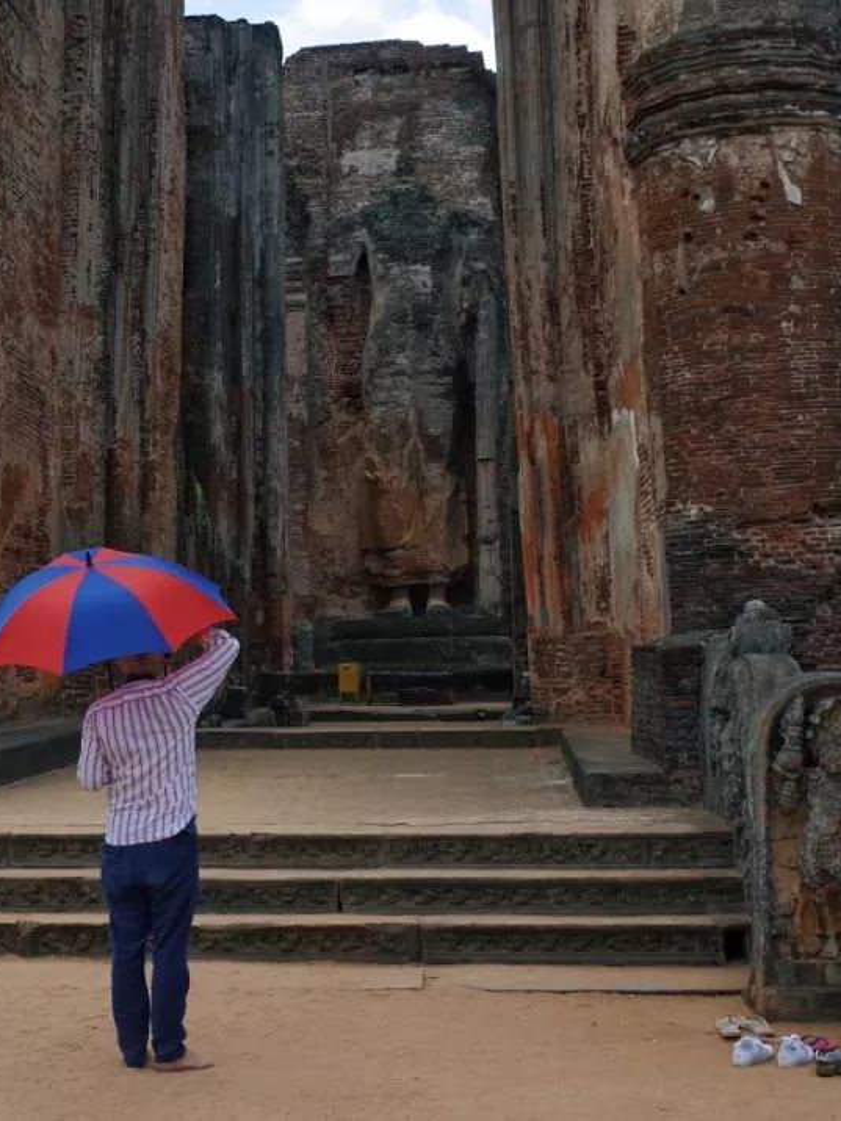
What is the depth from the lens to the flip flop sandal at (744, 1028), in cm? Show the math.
Edges: (715, 1029), (770, 1025)
Real span parallel to the image plane: about 18.4 cm
Span in pixels = sqrt((770 - 715)^2 + (1029 - 1025)^2) = 55 px
Focal length: about 1470 px
Distance from the camera = focal length * real span / span in pixels = 1470 * 18.4 / 55 = 491.8 cm
